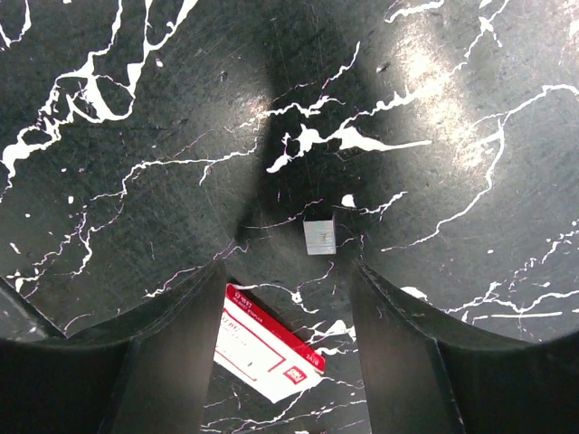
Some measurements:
I need the actual distance from the point at (46, 80) to the point at (112, 220), not the on-screen one. Roughly is fine.
Approx. 7 centimeters.

Need the farther of the point at (431, 83) and the point at (74, 117) from the camera.
The point at (74, 117).

What's the range from the camera to the point at (46, 80)? Roughly is fine.
Approx. 15 centimeters.

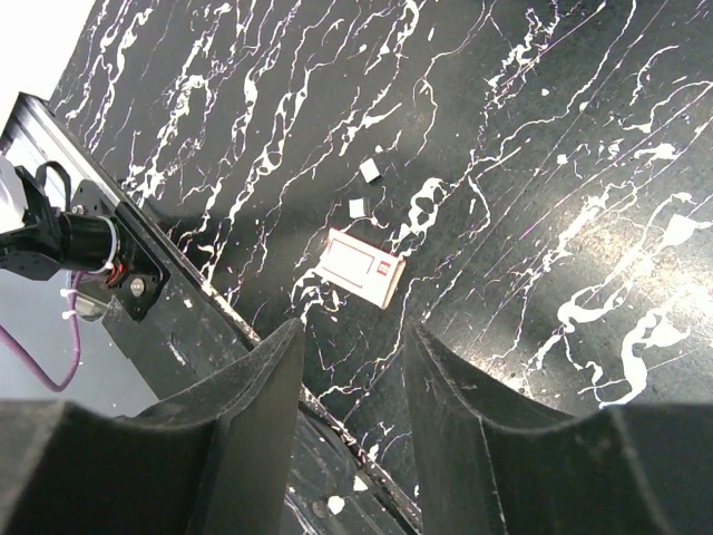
I need the actual distance from the point at (217, 470) to the point at (108, 268), not the on-screen one. Roughly is fine.
Approx. 49 centimeters.

Need the farther of the point at (217, 470) and the point at (50, 195) from the camera.
The point at (50, 195).

What's the range from the camera to the point at (108, 268)? Roughly is fine.
Approx. 48 centimeters.

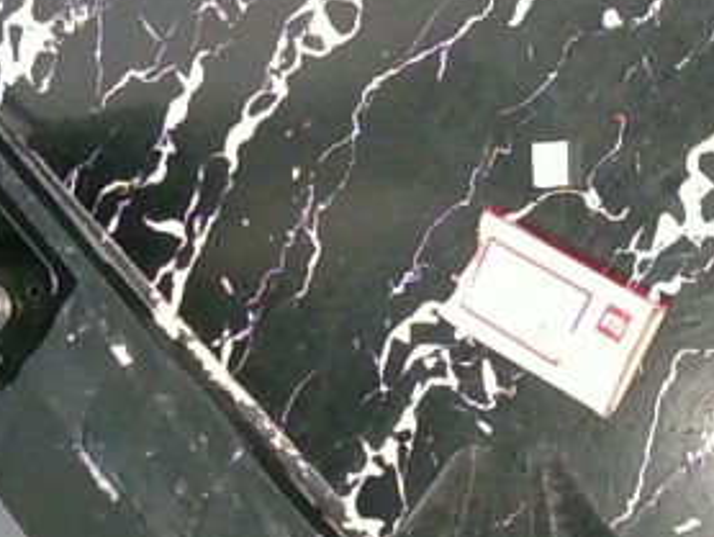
I need the actual distance from the point at (363, 3) to the point at (481, 176), not the on-screen one. Roughly is fine.
Approx. 8 centimeters.

Need the farther of the point at (566, 165) and the point at (401, 512) from the camera.
The point at (566, 165).

What's the range from the camera to the point at (499, 386)? Roughly is fine.
Approx. 34 centimeters.

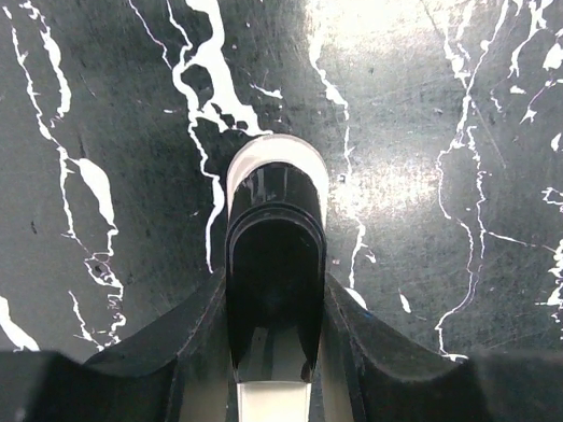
I need the actual distance from the point at (536, 140) to the point at (130, 3), not the on-screen one. Roughly is fine.
Approx. 15 centimeters.

Need the farther of the point at (297, 208) and the point at (351, 337) from the camera.
The point at (297, 208).

What's the range from the camera to the point at (303, 141)? Roughly is fine.
Approx. 15 centimeters.

